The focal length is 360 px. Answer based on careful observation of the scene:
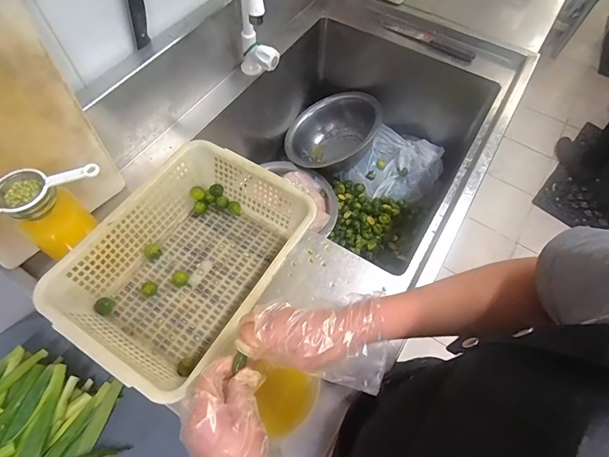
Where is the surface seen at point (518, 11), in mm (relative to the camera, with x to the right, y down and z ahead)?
(692, -702, 1171)

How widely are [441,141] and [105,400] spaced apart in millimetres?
1114

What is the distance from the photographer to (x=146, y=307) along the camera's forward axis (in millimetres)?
579

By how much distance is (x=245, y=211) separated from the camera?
0.67 metres

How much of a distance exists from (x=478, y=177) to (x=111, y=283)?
68.7cm

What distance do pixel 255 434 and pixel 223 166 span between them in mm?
433

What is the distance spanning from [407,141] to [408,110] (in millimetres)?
102

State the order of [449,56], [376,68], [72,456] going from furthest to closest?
[376,68]
[449,56]
[72,456]

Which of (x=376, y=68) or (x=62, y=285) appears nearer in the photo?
(x=62, y=285)

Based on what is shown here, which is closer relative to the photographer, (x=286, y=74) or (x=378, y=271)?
(x=378, y=271)

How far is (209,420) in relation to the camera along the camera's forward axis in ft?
1.07

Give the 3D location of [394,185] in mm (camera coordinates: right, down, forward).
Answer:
(269, -128, 1084)

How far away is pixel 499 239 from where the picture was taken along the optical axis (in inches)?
65.56

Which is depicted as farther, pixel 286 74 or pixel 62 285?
pixel 286 74

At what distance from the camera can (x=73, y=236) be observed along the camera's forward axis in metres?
0.57

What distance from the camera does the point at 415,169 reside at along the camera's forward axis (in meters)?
1.08

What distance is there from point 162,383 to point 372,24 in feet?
3.21

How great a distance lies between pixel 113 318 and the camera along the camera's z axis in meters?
0.56

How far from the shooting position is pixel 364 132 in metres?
1.14

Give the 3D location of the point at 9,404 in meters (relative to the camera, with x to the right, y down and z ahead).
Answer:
(-0.455, 0.271, 0.557)

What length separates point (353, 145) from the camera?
1.17 m

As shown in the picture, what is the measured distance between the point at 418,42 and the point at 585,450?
0.99m

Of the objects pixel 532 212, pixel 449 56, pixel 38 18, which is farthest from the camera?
pixel 532 212
